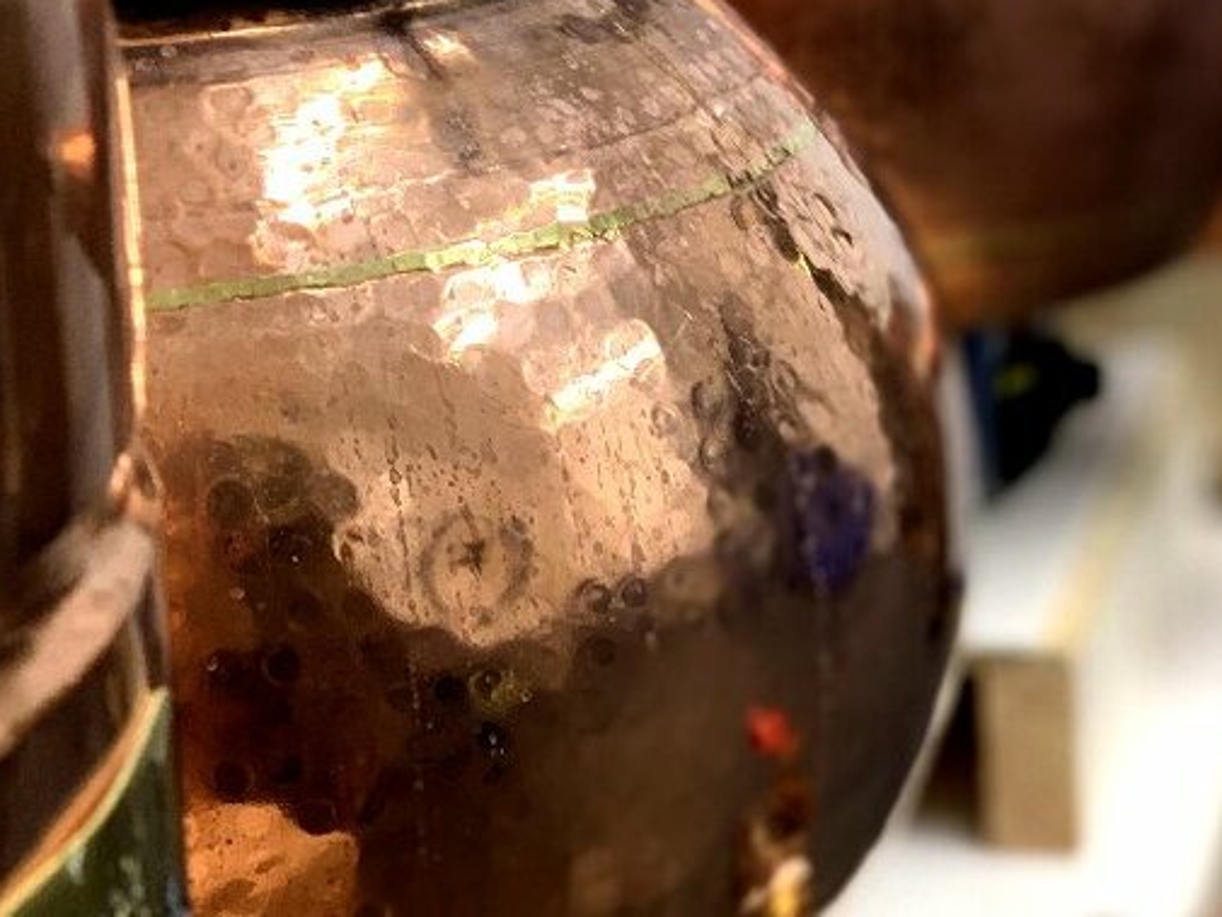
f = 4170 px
From the look of it, the wooden block is 2.16 metres from the camera.
The width across the wooden block works out to 0.05 metres.
